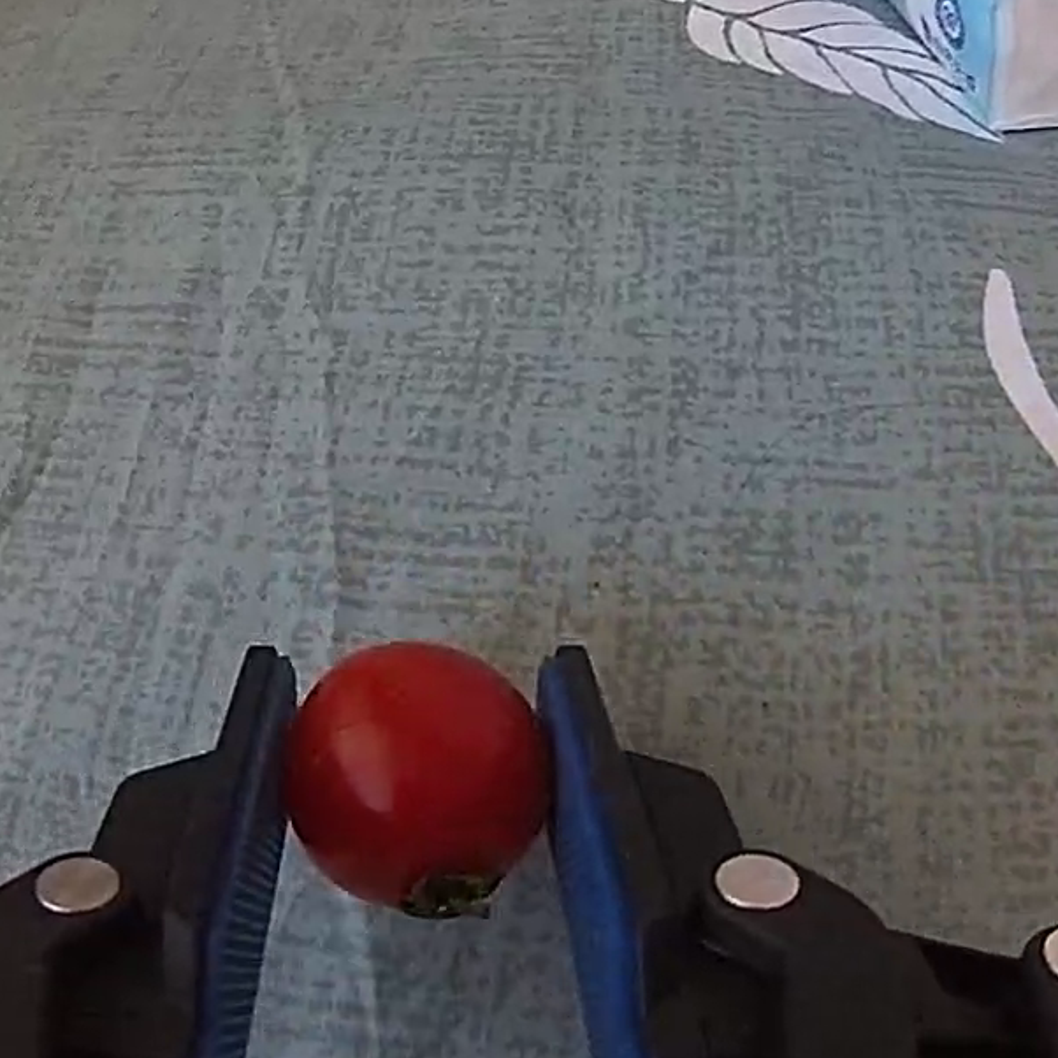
The real-world width of the red tomato at 422,770 is close to 3 cm.
The distance between the lens and the red tomato at 422,770 is 10 cm.
